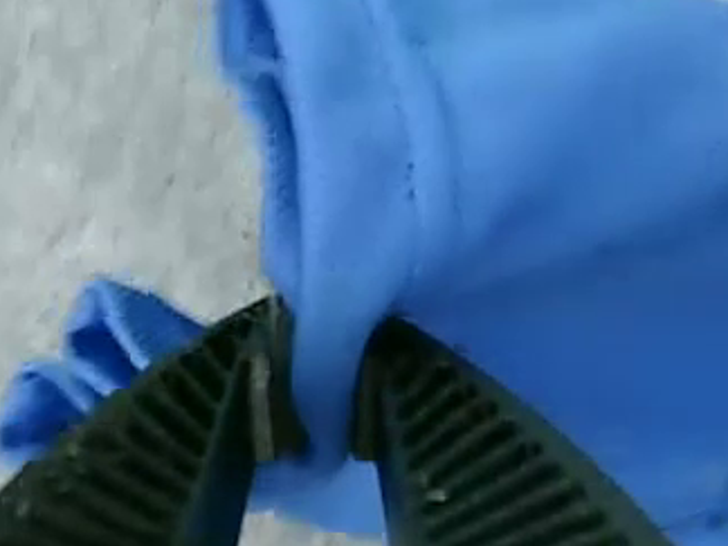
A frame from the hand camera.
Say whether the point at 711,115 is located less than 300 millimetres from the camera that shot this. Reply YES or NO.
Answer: YES
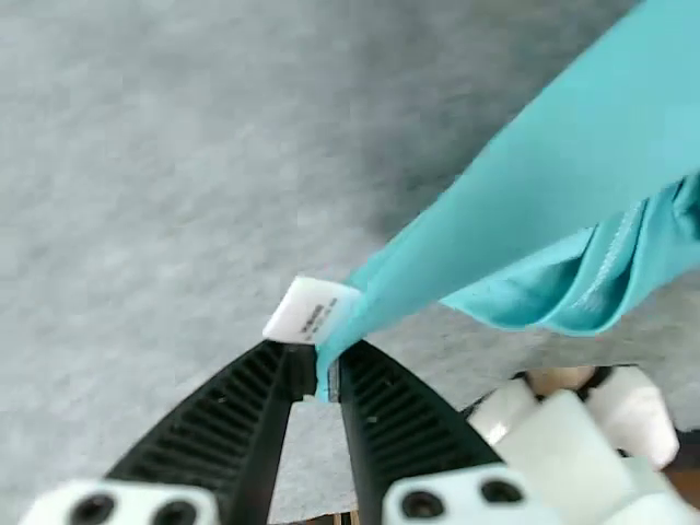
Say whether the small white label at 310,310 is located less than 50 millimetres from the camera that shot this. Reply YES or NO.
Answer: NO
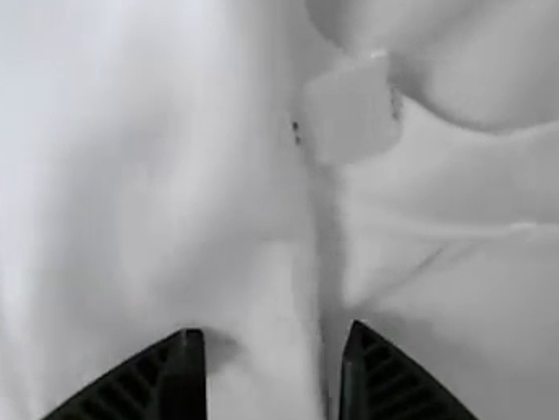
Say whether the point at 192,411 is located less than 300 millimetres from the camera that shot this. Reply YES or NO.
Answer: YES
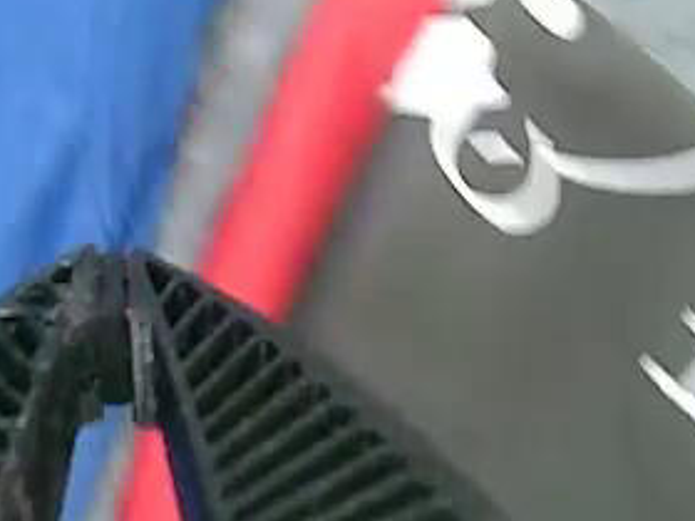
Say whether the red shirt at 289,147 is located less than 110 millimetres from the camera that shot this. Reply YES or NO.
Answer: NO
